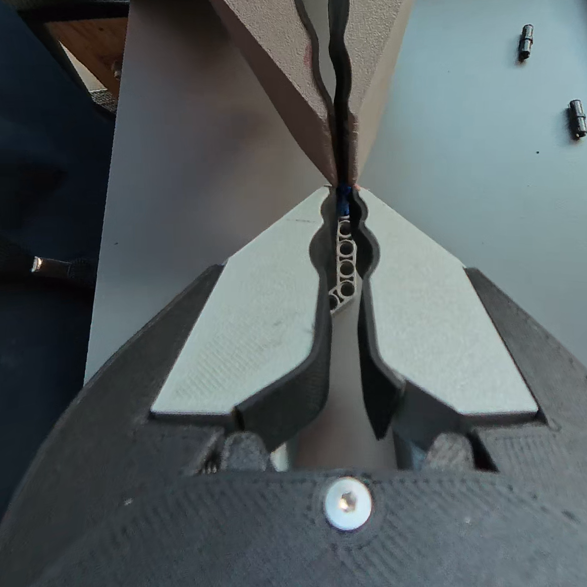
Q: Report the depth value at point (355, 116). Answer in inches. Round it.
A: 4 inches
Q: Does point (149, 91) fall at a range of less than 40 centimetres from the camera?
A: yes
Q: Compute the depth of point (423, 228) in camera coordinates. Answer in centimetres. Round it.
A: 15 centimetres
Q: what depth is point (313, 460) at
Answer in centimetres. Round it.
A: 15 centimetres
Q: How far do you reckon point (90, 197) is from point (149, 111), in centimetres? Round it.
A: 6 centimetres
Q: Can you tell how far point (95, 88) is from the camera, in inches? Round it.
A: 45 inches
